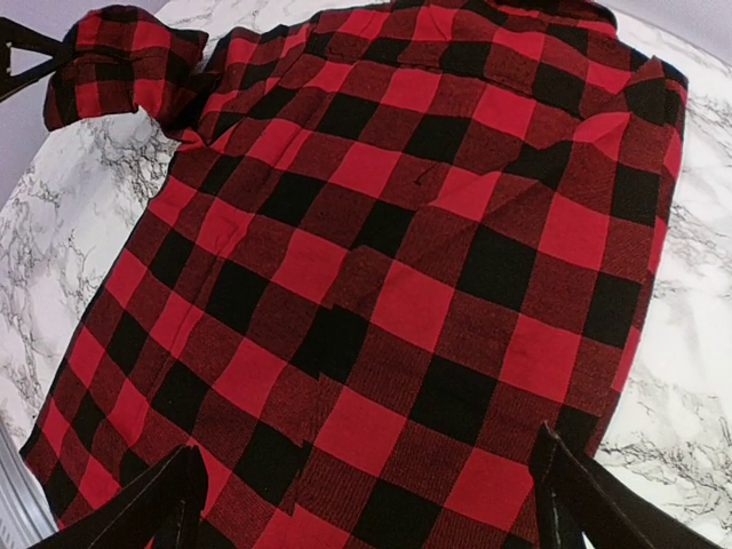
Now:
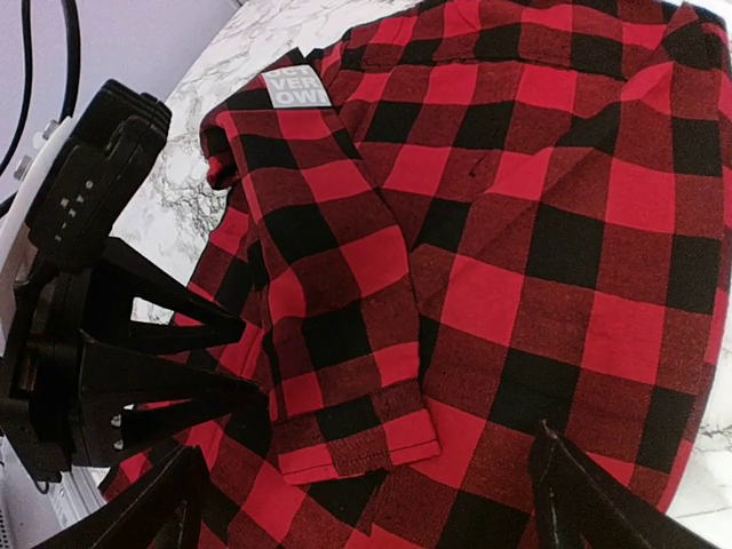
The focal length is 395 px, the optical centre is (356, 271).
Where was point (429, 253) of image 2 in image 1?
[367, 254]
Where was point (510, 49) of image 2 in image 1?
[476, 66]
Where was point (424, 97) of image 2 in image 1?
[382, 97]
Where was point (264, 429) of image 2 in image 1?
[191, 406]
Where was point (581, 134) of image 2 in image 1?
[529, 165]
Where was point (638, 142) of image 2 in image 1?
[582, 181]
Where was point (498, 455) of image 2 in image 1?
[415, 451]
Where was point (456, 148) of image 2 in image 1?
[406, 154]
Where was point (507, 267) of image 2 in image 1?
[440, 278]
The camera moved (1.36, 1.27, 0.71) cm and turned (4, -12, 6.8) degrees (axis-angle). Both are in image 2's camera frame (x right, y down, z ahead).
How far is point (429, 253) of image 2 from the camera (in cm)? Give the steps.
Same point in image 1: (367, 254)
Lens distortion: small
Corrected for the turn = (367, 254) rotated by (-4, 12, -6.8) degrees = (451, 275)
Parallax in x = 451 - 429 = 22 px
Pixels from centre = 451 - 356 = 95 px
Depth = (focal length · move right - pixels from centre · move ahead) / parallax = (395 · 1.36 - 95 · 0.71) / 22 = (537.2 - 67.45) / 22 = 469.75 / 22 = 21.4 cm
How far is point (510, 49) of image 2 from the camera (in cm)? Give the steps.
Same point in image 1: (476, 66)
Lens distortion: too large to triangulate
Depth ≈ 24.4 cm
